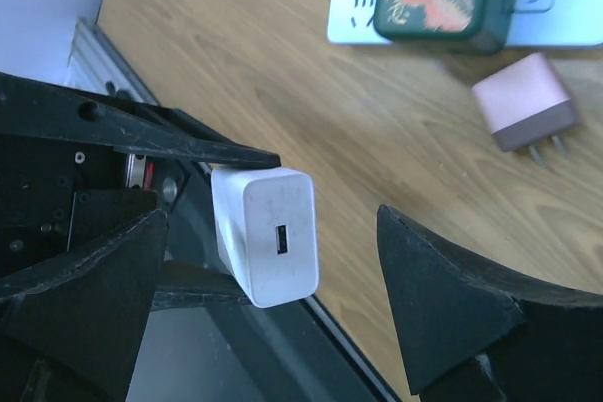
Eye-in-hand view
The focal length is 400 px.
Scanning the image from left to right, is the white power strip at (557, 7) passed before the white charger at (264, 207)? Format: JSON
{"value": "no"}
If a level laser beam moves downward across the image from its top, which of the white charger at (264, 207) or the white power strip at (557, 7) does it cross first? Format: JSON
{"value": "the white power strip"}
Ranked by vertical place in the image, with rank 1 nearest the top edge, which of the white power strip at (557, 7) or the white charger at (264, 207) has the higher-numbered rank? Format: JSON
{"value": "the white charger"}
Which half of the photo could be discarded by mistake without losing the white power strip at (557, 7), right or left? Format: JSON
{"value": "left"}
